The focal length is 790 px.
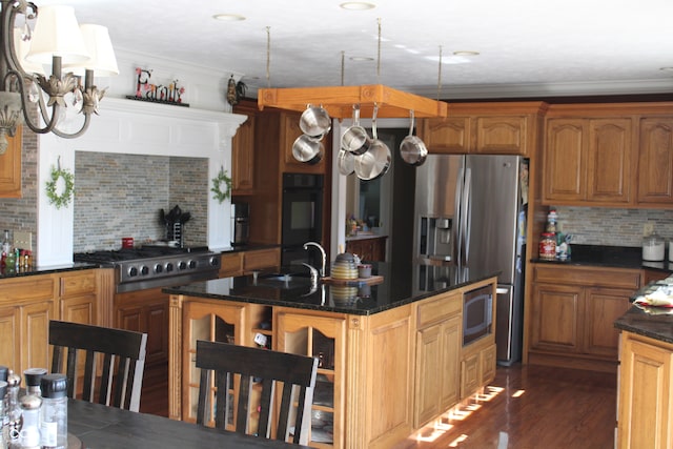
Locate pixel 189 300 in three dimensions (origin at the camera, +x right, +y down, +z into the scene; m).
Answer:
(-0.83, 0.43, 4.48)

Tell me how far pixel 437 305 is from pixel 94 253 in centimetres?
284

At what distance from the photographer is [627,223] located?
724 centimetres

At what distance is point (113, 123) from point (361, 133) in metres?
2.13

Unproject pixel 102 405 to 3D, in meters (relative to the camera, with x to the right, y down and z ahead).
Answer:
(-0.78, 0.60, 2.63)

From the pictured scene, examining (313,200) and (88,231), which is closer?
(88,231)

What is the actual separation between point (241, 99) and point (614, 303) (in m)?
3.87

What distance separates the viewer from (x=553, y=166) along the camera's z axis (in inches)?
278

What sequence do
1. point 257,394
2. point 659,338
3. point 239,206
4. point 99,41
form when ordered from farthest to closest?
point 239,206
point 257,394
point 659,338
point 99,41

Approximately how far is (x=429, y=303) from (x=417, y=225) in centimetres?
248

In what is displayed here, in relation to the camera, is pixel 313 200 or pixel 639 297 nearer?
pixel 639 297

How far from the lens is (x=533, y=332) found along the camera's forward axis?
704 cm

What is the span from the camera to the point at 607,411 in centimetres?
556

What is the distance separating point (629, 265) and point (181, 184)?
13.1 feet

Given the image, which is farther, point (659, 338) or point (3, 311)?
point (3, 311)

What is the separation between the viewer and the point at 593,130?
6902mm

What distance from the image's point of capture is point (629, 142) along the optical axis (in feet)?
22.3

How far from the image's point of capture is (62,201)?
5621 millimetres

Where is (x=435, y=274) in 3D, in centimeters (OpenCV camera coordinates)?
(67, 34, 534)

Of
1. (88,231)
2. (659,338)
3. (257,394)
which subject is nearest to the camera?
(659,338)

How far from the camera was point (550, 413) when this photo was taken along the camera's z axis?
18.0 feet

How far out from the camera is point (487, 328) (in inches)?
230

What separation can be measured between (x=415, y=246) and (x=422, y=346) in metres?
2.59
